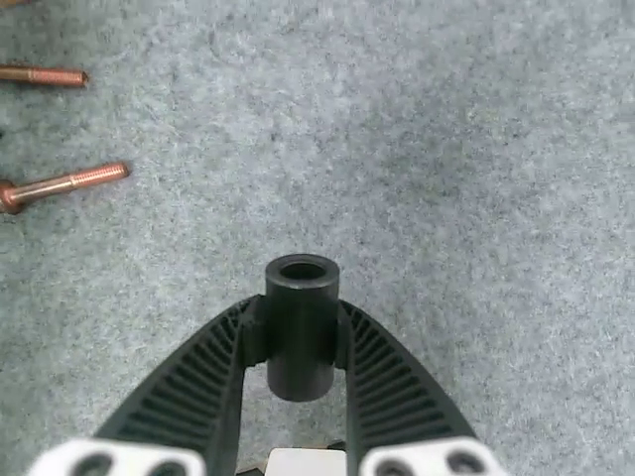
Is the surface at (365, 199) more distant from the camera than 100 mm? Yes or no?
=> Yes
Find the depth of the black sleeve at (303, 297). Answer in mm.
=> 115
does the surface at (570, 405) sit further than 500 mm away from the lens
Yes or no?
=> No
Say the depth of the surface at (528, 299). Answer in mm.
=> 262
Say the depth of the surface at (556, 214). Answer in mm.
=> 266
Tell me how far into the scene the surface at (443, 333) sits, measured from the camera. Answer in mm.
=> 260
